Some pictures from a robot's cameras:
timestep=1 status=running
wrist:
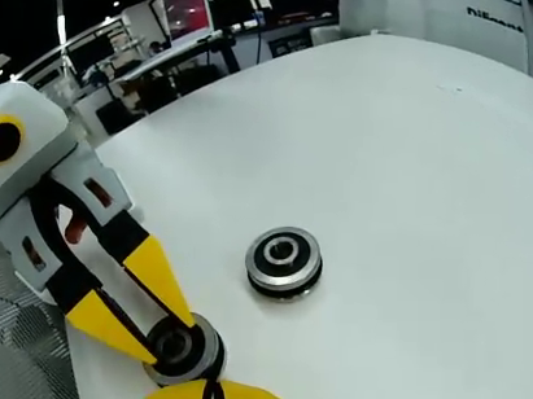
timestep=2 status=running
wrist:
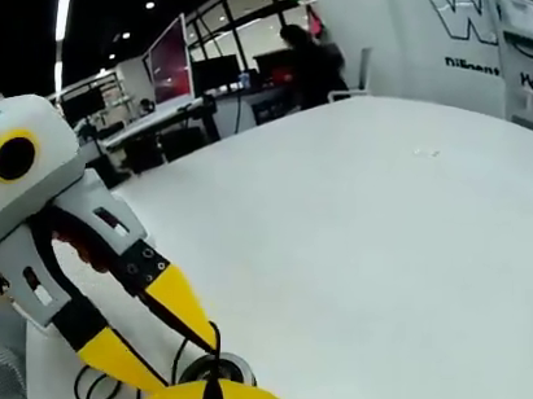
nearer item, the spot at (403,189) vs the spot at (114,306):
the spot at (114,306)
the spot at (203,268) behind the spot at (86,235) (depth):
10.4 centimeters
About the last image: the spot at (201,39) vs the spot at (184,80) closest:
the spot at (184,80)
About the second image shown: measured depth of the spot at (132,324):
18.1 centimeters
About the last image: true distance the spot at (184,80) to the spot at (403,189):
54.1 centimeters
